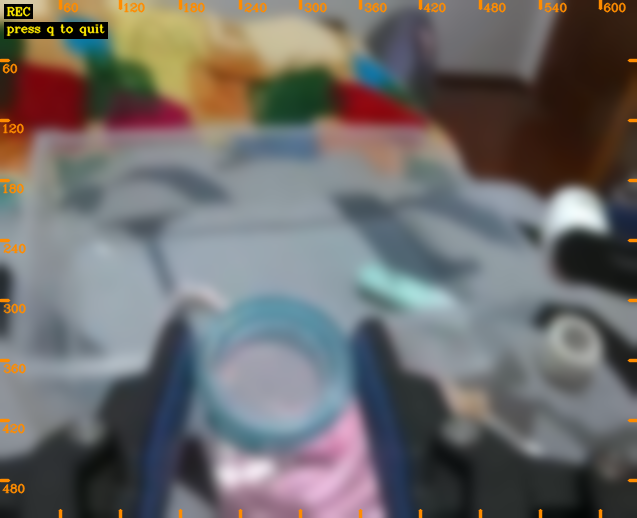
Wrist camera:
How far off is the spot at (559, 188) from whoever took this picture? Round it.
Estimated at 184 cm.
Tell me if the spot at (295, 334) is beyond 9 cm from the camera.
Yes.
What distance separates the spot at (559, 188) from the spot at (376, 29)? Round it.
95 cm
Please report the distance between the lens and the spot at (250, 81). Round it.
Approximately 83 cm.
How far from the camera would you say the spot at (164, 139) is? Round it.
Its depth is about 28 cm.
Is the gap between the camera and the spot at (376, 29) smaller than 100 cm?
No.
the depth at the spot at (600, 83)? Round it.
I'd say 197 cm.
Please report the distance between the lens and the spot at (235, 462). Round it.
Looks like 19 cm.
